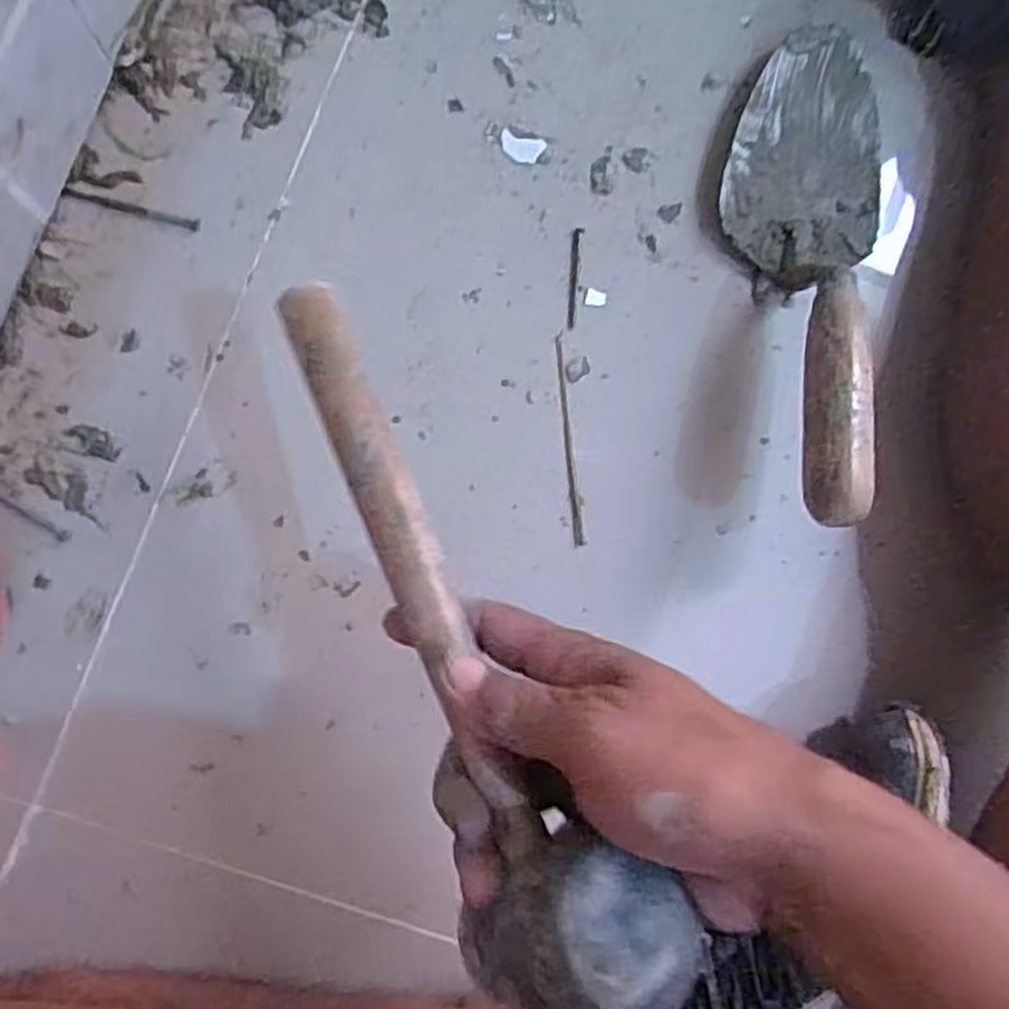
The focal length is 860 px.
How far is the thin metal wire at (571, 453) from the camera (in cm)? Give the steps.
Endpoints: (556, 335), (581, 547)
Real size ~ 11.2 cm
Size in the image = sqrt((581 - 556)**2 + (547 - 335)**2) = 213 px
Depth = focal length * real size / size in the image = 860 * 11.2 / 213 = 45.2 cm
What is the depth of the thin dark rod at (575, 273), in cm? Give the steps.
Endpoints: (577, 227), (572, 330)
Real size ~ 5.5 cm
Size in the image = sqrt((577 - 572)**2 + (330 - 227)**2) = 103 px
Depth = focal length * real size / size in the image = 860 * 5.5 / 103 = 45.9 cm
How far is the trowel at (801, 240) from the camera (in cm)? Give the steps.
Endpoints: (818, 25), (818, 523)
Real size ~ 25.1 cm
Size in the image = 523 - 25 = 498 px
Depth = focal length * real size / size in the image = 860 * 25.1 / 498 = 43.3 cm
